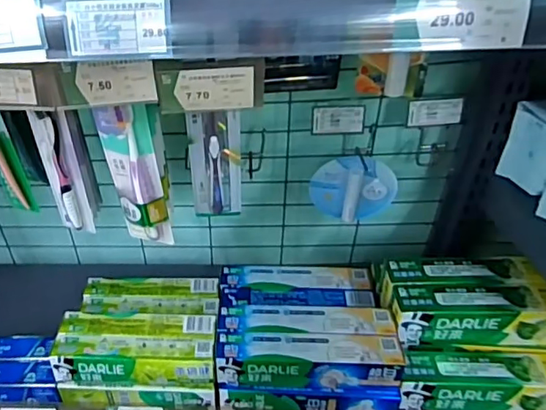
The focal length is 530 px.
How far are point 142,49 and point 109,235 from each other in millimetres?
559

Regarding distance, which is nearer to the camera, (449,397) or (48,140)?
(48,140)

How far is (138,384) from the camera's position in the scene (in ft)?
1.930

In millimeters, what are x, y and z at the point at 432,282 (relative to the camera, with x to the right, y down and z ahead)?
(181, 90, 654)

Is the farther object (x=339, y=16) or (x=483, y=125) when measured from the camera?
(x=483, y=125)

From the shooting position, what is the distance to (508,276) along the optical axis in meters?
0.674

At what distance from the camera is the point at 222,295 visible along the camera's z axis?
2.339 feet

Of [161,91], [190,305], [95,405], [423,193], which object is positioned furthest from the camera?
[423,193]

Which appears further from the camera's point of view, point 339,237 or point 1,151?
point 339,237

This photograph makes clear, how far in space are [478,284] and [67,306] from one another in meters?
0.617

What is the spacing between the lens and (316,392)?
2.001ft

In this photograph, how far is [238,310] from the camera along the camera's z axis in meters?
0.635

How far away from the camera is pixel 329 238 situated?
0.856m

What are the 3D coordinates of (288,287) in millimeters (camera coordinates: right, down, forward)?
(18, 112, 728)

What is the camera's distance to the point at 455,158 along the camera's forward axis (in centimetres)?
72.0

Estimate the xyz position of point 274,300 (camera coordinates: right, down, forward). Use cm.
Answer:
(-0.1, 12.7, 71.2)

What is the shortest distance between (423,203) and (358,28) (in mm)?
520

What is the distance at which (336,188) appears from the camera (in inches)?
28.13

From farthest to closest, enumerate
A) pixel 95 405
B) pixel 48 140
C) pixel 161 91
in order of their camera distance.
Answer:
pixel 95 405, pixel 48 140, pixel 161 91

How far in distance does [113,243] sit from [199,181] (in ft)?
0.963

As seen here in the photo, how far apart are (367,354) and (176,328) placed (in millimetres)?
214

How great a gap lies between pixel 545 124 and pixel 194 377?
45.6 cm

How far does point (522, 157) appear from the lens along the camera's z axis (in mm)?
637
